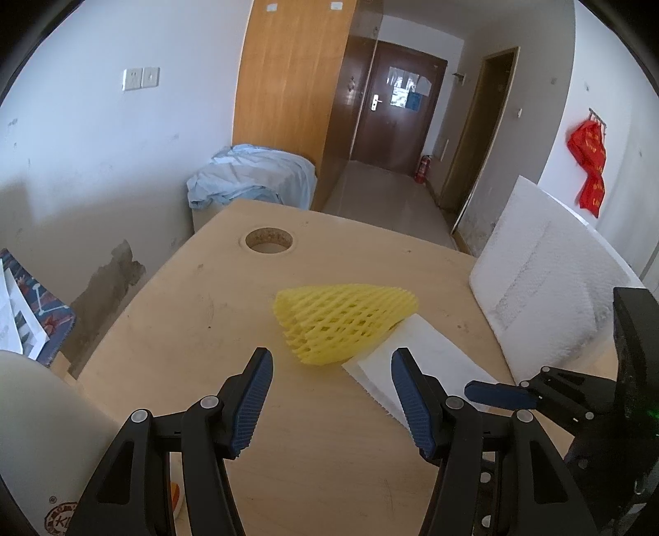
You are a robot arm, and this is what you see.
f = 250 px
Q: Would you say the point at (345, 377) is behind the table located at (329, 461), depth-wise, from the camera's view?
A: Yes
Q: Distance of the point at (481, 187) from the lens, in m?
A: Approx. 1.720 metres
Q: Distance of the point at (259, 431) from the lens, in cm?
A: Approx. 14.0 centimetres
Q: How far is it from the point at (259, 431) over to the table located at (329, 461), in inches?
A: Approx. 1.9 inches
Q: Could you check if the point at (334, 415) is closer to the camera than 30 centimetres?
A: Yes
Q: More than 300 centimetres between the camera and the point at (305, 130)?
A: No
